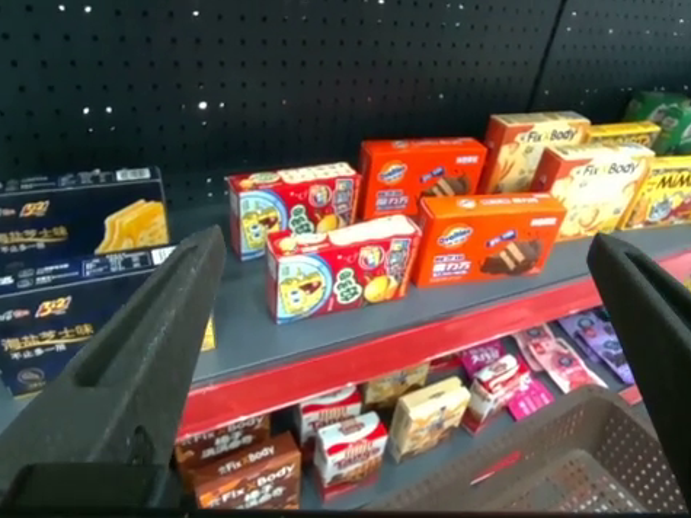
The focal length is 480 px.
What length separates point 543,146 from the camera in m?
0.683

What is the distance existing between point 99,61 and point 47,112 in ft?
0.258

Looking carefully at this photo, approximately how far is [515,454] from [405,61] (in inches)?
20.39

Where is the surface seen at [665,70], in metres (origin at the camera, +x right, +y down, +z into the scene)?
(0.616, -0.363, 0.863)

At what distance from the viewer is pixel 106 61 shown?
1.710 ft

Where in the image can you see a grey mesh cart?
(552, 463)

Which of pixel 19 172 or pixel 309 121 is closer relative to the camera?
pixel 19 172

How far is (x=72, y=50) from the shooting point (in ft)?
1.646

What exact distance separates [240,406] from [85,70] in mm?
388

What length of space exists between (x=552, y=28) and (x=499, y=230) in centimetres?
40.0

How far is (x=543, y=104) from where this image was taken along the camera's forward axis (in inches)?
31.13

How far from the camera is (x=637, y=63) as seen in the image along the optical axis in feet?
2.699

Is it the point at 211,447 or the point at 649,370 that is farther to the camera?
the point at 211,447

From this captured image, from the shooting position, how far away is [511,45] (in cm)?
70.3

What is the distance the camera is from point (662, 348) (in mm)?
87

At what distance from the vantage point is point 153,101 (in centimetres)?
56.4

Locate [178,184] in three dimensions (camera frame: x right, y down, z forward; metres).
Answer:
(-0.217, -0.098, 0.635)

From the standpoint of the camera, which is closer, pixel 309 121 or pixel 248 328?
pixel 248 328
